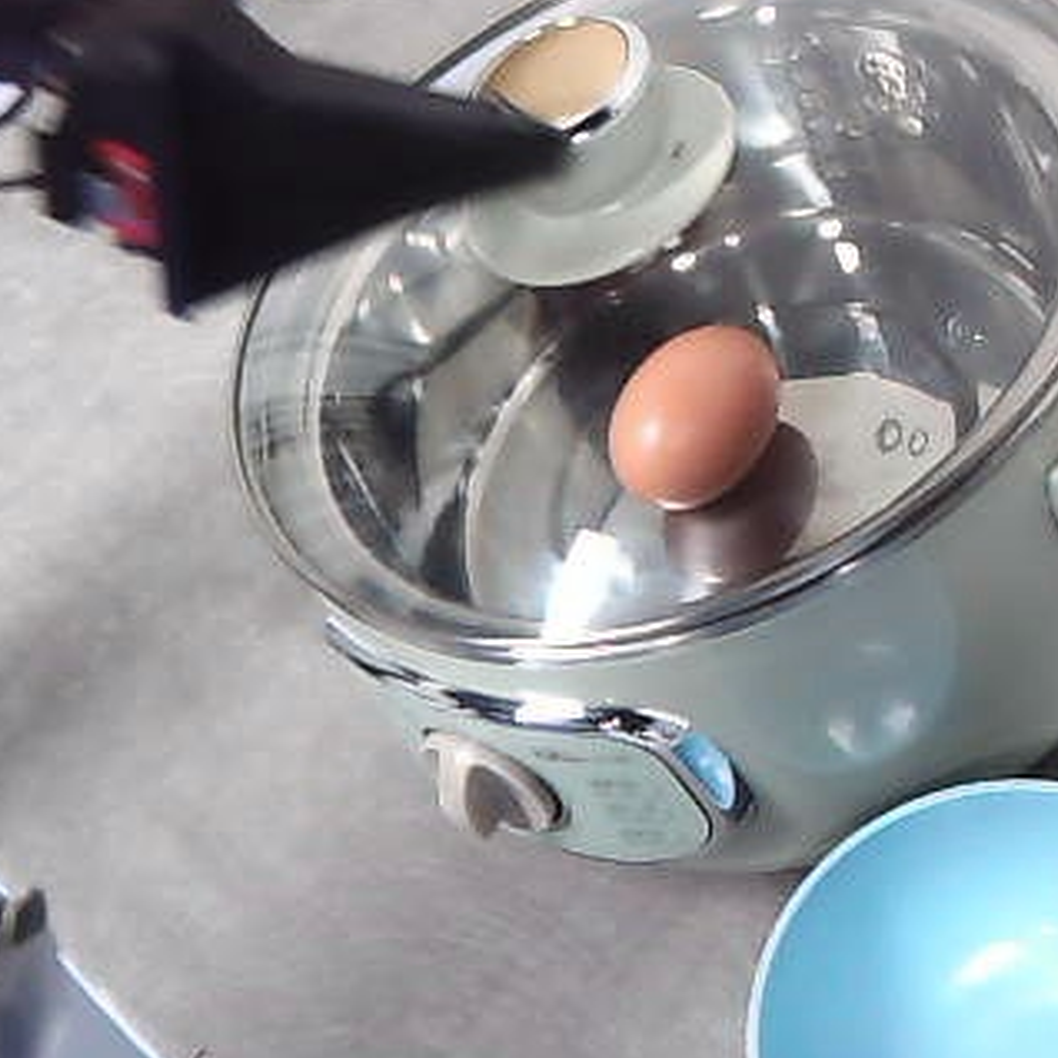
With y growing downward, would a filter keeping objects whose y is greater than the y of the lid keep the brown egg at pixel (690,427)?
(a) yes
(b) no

a

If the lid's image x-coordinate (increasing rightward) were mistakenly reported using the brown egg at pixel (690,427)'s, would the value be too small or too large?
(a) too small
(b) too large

a

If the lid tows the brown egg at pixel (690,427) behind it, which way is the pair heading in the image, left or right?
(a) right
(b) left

a

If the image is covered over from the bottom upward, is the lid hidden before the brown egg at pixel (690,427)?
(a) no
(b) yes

a

